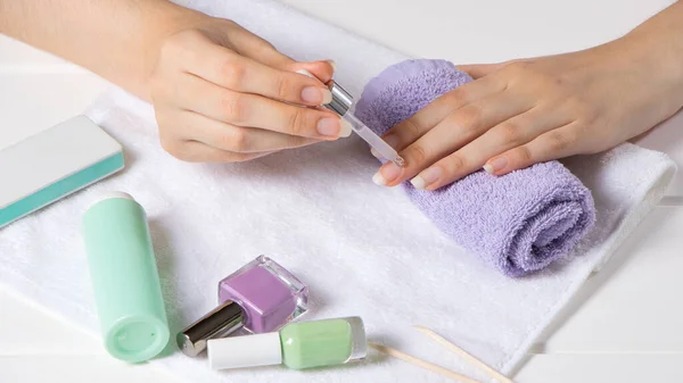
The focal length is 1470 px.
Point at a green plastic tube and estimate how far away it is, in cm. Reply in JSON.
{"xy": [124, 279], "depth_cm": 91.0}
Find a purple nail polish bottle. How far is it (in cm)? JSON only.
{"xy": [248, 305], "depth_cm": 91.5}
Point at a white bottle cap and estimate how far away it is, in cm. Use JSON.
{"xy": [245, 351], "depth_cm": 89.1}
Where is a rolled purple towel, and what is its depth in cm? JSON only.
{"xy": [483, 198], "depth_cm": 96.4}
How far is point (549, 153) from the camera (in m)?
0.990
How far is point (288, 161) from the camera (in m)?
1.061
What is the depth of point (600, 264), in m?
0.983
